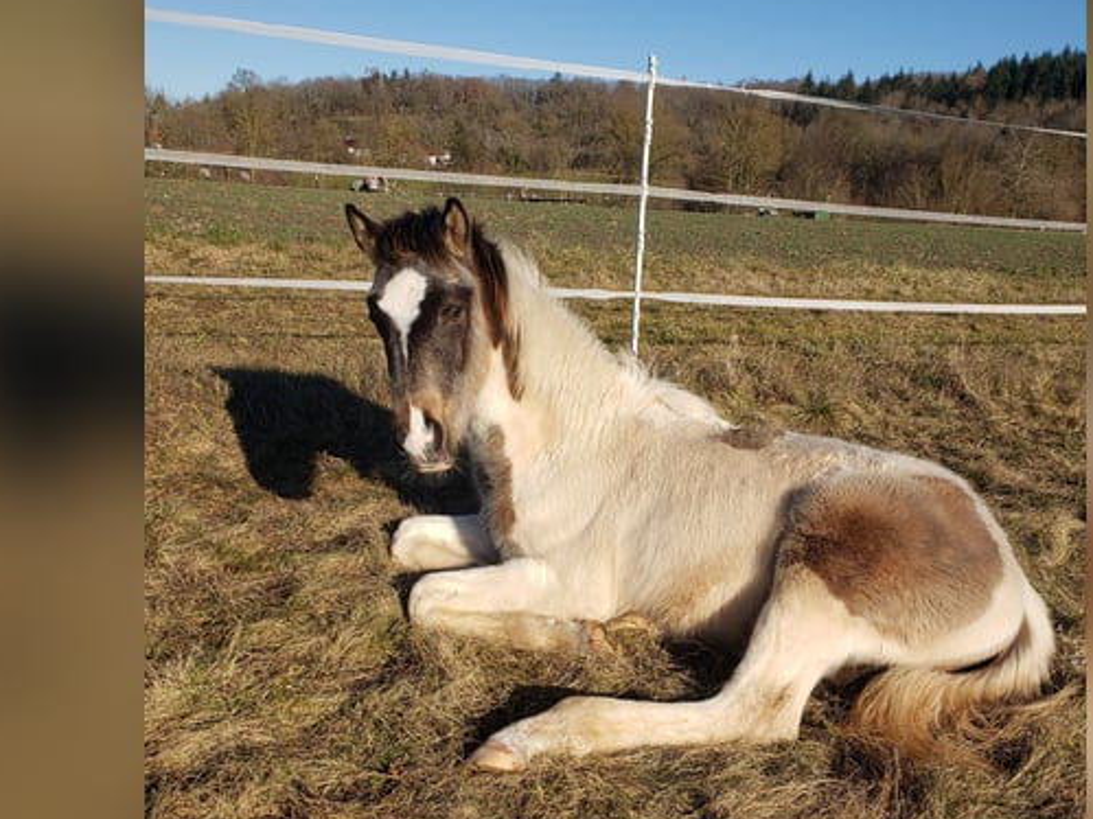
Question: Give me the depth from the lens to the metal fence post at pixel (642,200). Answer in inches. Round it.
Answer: 187

